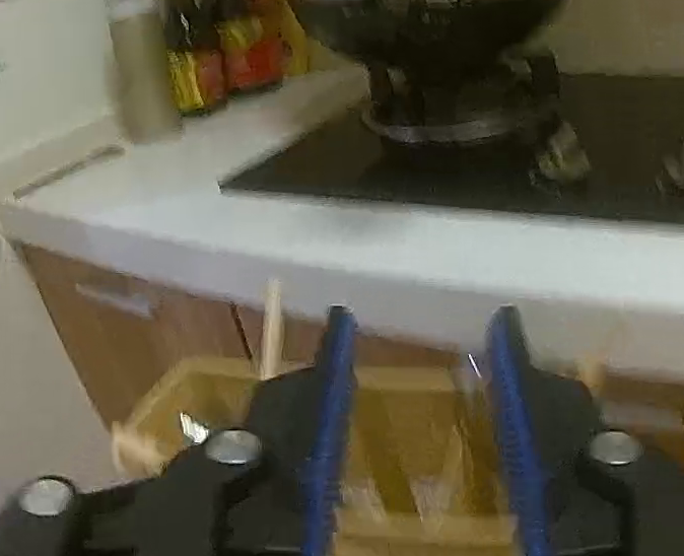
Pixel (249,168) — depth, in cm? Roughly 60.6 cm.
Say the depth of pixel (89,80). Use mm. Roughly 793 mm.
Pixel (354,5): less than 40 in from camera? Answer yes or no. Yes.
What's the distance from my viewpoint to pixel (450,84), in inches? Roughly 24.4 in.
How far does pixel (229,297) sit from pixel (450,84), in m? Roughly 0.320 m.
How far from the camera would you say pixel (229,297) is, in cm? Roughly 50.1 cm.
